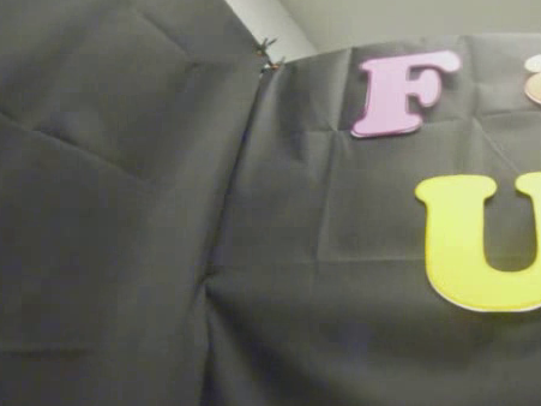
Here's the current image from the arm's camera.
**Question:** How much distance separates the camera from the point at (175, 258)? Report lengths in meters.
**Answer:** 0.894 m from the camera.

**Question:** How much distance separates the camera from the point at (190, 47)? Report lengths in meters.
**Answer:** 1.059 m from the camera.

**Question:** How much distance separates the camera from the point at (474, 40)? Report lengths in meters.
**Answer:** 1.039 m from the camera.

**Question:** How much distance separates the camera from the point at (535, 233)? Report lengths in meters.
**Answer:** 0.643 m from the camera.

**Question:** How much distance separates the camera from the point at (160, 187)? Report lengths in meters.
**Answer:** 0.906 m from the camera.

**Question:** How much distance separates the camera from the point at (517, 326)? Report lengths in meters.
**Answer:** 0.574 m from the camera.

